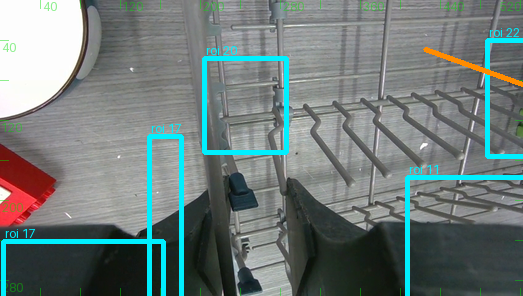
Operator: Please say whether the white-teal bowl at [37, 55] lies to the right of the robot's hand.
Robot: no
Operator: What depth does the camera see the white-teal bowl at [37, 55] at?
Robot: 0.134 m
